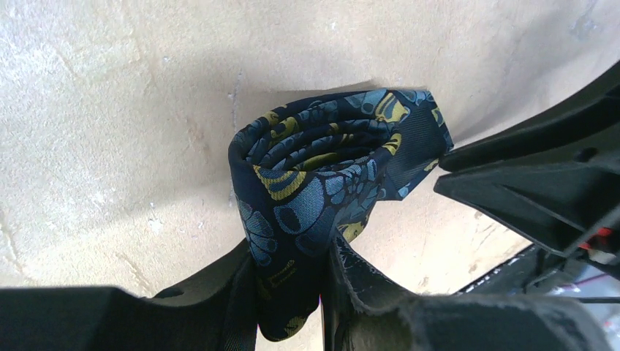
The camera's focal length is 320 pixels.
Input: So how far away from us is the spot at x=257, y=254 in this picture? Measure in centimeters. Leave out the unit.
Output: 10.3
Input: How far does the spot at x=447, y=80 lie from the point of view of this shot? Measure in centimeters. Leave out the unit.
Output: 21.0
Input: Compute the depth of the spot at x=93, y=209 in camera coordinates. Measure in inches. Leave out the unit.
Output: 5.8
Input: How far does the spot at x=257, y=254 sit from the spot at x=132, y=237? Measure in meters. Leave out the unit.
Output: 0.096
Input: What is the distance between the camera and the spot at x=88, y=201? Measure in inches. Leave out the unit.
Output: 5.7
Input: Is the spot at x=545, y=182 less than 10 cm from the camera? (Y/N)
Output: N
